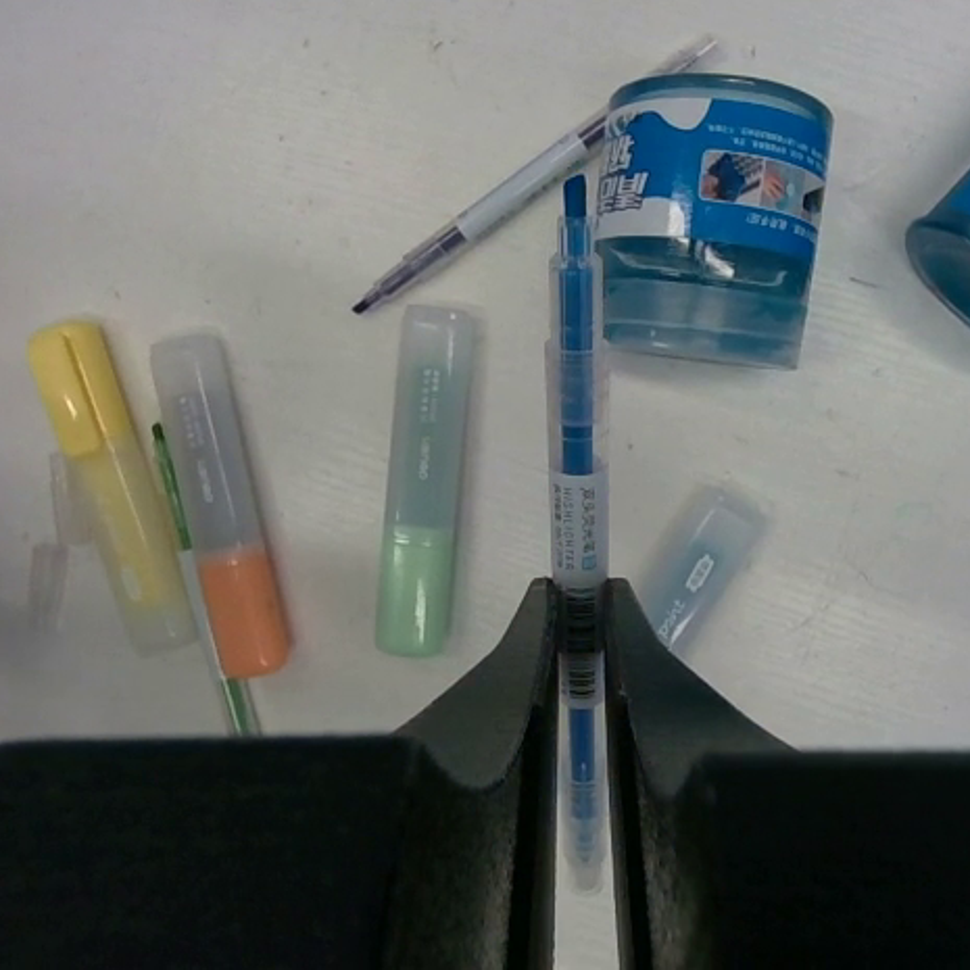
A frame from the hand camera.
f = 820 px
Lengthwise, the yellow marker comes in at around 117 mm.
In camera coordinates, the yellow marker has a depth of 270 mm.
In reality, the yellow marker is 23 mm wide.
